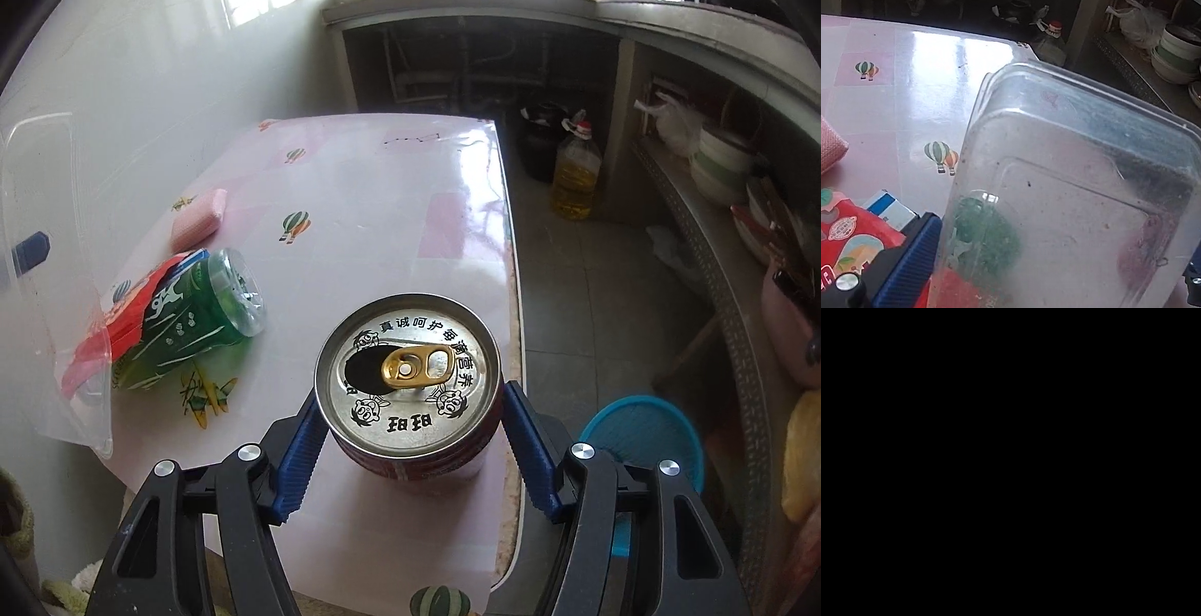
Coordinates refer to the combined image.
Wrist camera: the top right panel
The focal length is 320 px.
1. How far is point column 1094, row 176 from where the picture was taken?
Options: 86 mm | 183 mm | 40 mm | 19 mm
86 mm
2. Measure point column 1054, row 15 to point column 1056, row 61, straight line.
Options: 997 mm | 427 mm | 1523 mm | 652 mm
427 mm
3. Find the distance between point column 1060, row 206 and the camera.
Options: 90 mm | 137 mm
90 mm
4. Give the depth of point column 862, row 121 relative to the camera.
Options: 190 mm | 96 mm | 374 mm
374 mm
5. Tell me how far into the scene point column 1181, row 61 sits, measured from the camera.
Options: 1409 mm | 825 mm | 2407 mm
825 mm
